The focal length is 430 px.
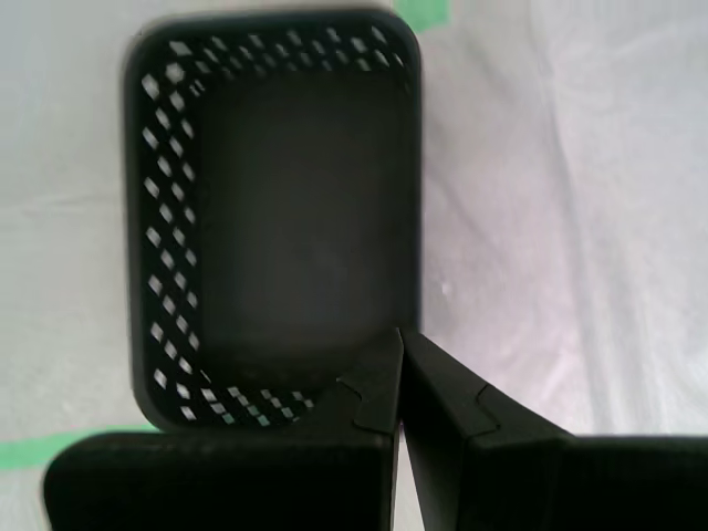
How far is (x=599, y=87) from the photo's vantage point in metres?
0.22

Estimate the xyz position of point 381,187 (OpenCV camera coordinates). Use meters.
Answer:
(0.010, -0.044, 0.235)

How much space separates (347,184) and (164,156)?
9.6cm

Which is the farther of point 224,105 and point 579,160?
point 224,105

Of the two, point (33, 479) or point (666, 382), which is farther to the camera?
point (33, 479)

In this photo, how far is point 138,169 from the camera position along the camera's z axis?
0.20 meters

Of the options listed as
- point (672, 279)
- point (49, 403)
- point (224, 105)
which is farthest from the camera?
point (49, 403)

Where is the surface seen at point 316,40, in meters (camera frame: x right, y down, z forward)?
(-0.021, -0.106, 0.199)

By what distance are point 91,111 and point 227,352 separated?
0.17 metres

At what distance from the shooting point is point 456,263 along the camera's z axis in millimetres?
234

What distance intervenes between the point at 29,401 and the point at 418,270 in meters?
0.27

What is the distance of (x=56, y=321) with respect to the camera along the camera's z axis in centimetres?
27.0

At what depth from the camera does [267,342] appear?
25.0cm

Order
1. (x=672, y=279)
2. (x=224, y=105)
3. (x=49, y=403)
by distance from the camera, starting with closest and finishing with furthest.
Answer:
(x=672, y=279), (x=224, y=105), (x=49, y=403)

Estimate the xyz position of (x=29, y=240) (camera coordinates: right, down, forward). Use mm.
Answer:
(-209, -17, 268)

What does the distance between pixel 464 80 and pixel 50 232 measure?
0.26 m

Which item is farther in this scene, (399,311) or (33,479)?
(33,479)

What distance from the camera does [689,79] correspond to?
0.21 m

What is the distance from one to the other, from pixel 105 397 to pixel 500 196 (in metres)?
0.27

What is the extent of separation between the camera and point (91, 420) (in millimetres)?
271

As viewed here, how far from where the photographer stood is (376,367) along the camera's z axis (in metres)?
0.08

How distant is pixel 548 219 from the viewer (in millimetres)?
225

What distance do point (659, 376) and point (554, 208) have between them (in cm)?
10.3
